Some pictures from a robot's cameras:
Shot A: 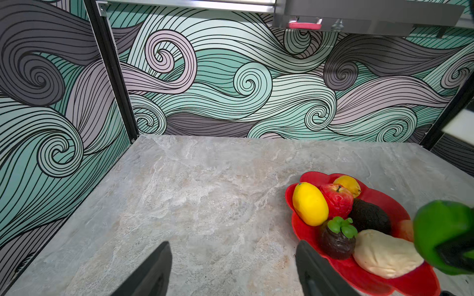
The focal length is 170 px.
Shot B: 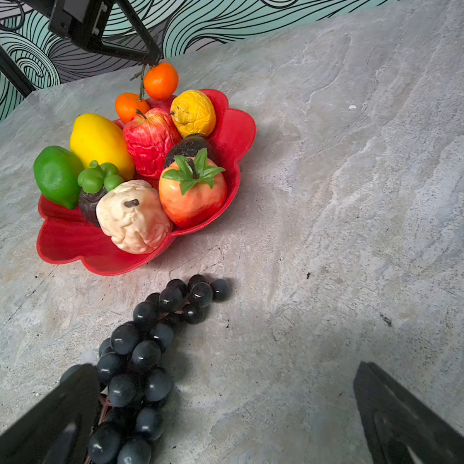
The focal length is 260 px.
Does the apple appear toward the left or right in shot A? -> Right
